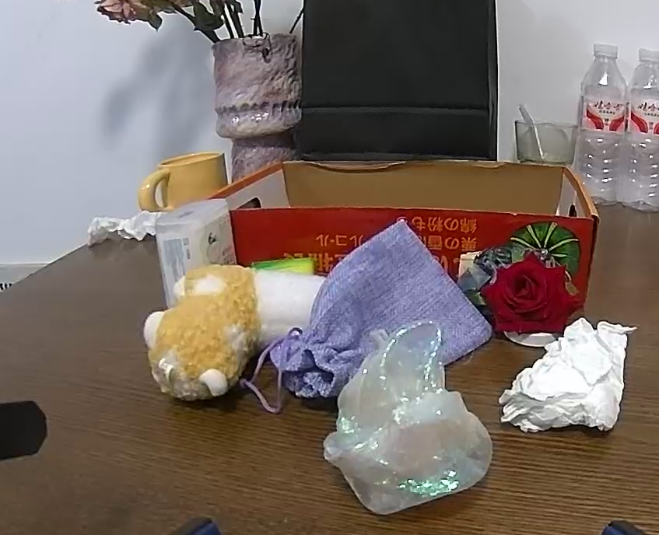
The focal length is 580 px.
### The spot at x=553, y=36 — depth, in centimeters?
72.3 centimeters.

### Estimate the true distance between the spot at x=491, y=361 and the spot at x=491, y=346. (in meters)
0.022 meters.

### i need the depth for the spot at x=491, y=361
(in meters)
0.341 meters.

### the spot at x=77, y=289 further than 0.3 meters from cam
Yes.

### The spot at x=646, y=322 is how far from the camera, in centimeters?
38.0 centimeters.

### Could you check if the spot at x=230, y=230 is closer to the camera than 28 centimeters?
No.

